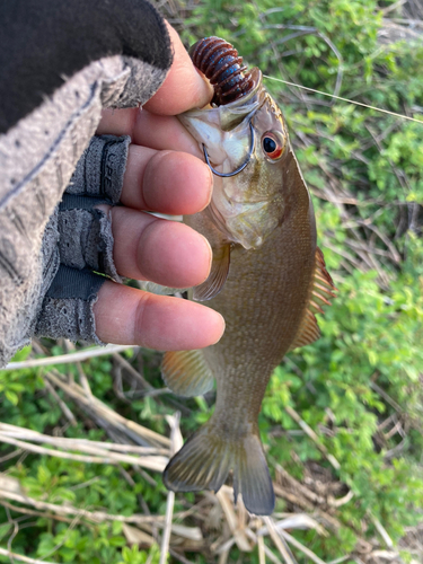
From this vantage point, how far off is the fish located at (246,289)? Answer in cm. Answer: 15.3 centimetres
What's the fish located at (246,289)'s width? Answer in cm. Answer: 4.3 centimetres
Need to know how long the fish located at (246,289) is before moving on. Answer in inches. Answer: 5.1 inches
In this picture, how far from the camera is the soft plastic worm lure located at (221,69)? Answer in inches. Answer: 4.9 inches
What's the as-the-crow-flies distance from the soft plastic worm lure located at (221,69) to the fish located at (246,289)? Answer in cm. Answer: 6.3 centimetres
